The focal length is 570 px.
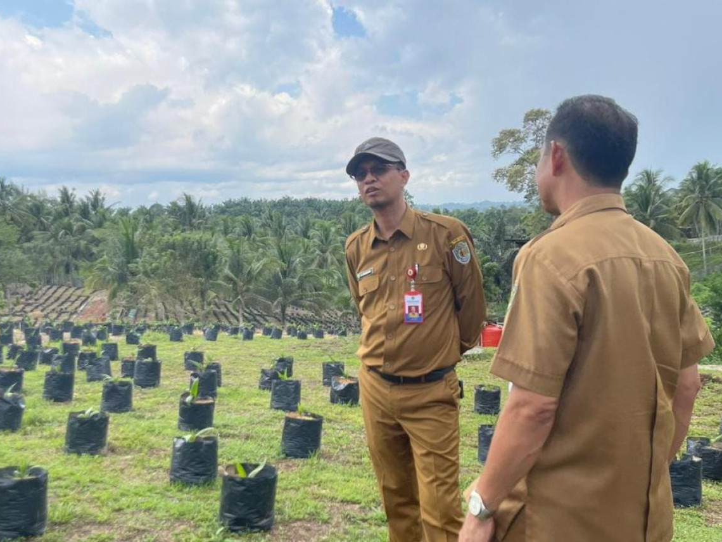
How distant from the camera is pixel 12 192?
42.8m

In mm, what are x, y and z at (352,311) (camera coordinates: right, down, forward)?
(-453, 2175, 30806)

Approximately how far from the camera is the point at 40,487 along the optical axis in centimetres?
327

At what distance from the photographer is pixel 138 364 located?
26.6 ft

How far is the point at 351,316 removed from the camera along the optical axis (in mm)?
33042

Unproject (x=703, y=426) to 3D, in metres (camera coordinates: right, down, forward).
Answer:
(3.91, 1.77, 6.49)

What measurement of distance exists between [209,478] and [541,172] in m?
3.48

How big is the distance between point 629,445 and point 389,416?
4.37ft

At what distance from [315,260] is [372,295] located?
28.1m

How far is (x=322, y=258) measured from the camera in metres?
31.5

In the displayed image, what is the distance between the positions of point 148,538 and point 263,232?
34277 mm

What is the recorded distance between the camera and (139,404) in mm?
6876

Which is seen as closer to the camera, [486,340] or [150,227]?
[486,340]

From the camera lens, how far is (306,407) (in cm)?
681

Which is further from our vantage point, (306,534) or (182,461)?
(182,461)

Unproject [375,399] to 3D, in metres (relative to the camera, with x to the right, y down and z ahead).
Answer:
(0.07, 0.57, 2.55)

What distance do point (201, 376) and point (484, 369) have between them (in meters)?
5.95

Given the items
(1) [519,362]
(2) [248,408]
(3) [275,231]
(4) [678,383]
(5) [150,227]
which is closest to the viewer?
(1) [519,362]

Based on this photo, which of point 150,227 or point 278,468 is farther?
point 150,227

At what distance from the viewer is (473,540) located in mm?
1378

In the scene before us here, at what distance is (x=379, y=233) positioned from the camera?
272 centimetres

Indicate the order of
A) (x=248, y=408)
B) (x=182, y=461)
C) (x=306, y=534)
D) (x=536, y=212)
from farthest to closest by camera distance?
1. (x=536, y=212)
2. (x=248, y=408)
3. (x=182, y=461)
4. (x=306, y=534)

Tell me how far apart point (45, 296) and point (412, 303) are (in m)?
38.7
